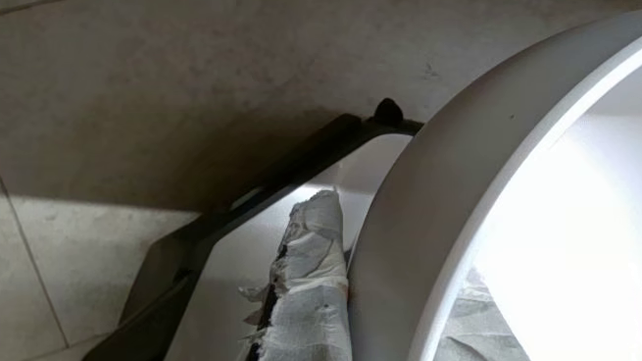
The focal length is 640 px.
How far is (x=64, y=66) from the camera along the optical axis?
60.7cm

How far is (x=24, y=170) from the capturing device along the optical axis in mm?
611

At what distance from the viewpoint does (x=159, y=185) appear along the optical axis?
658 millimetres

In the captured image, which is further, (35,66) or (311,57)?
(311,57)

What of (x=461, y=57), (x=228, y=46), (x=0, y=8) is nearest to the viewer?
(x=0, y=8)

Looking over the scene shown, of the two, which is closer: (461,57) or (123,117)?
(123,117)

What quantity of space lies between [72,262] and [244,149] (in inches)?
8.37

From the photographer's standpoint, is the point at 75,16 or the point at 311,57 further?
the point at 311,57

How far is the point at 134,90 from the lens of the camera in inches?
24.96

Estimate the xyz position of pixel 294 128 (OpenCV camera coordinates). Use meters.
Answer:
(-0.029, -0.055, 0.700)

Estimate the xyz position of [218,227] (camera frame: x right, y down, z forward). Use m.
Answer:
(-0.075, 0.035, 0.460)

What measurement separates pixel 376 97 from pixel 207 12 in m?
0.206

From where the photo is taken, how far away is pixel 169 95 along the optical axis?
64.7 centimetres

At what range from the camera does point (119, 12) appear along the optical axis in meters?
0.617

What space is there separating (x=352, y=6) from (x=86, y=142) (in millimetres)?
309

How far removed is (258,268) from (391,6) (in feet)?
1.253

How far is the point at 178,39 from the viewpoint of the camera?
64.1cm

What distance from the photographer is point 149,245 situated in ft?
2.183

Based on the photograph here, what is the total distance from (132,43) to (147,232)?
188 millimetres

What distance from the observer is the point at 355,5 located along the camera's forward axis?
699 mm

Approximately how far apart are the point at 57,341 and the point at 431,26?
530mm

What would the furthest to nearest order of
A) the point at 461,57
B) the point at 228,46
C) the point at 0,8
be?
the point at 461,57 → the point at 228,46 → the point at 0,8

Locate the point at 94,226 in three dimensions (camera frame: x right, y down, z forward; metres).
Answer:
(-0.230, 0.047, 0.642)
